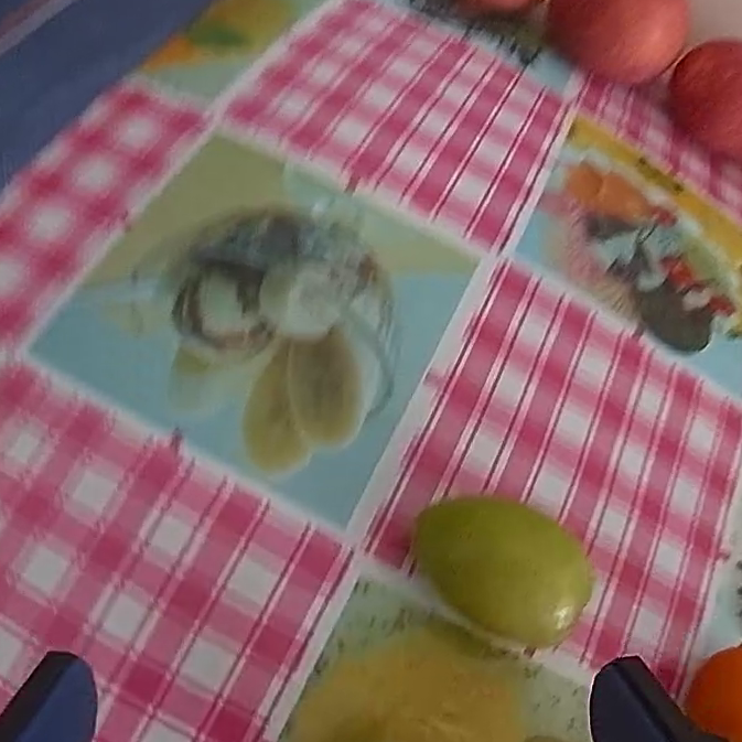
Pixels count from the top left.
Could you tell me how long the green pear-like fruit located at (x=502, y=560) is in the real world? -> 51 mm
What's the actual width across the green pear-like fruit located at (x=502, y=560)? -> 33 mm
